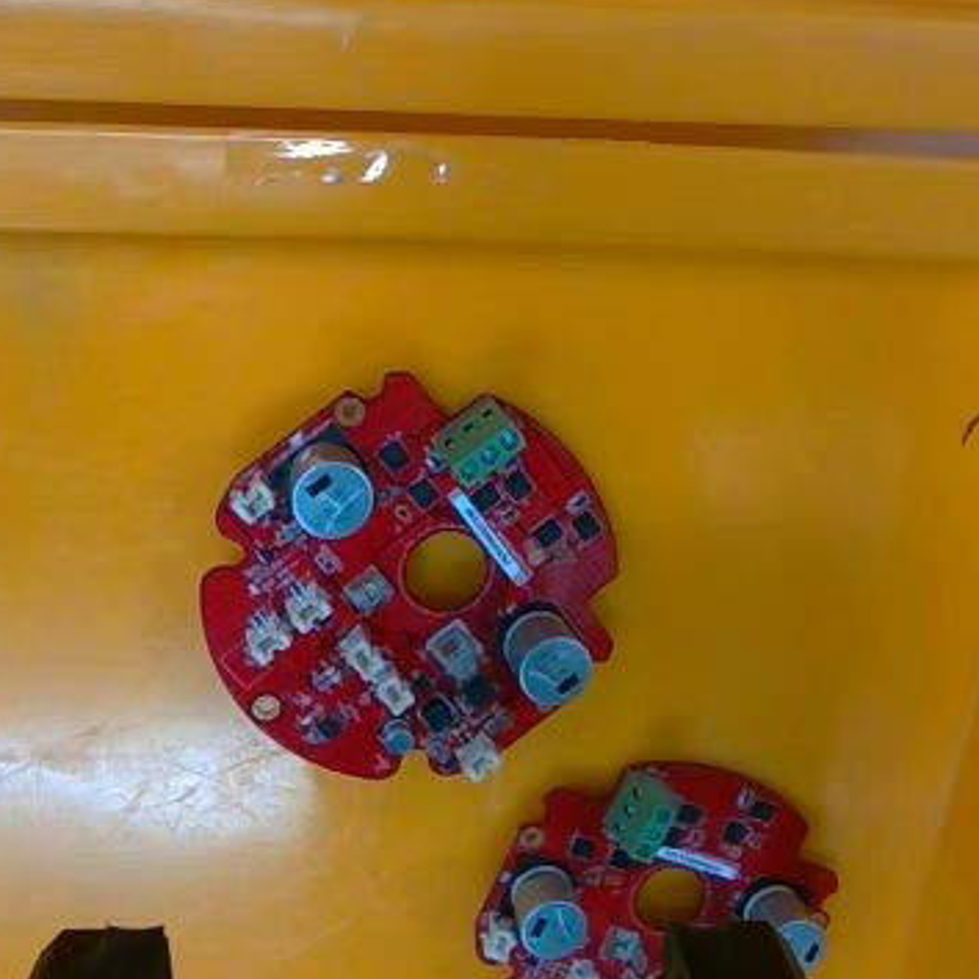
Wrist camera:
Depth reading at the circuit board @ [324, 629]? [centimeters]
23.7 centimeters.
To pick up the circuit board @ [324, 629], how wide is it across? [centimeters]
9.0 centimeters.
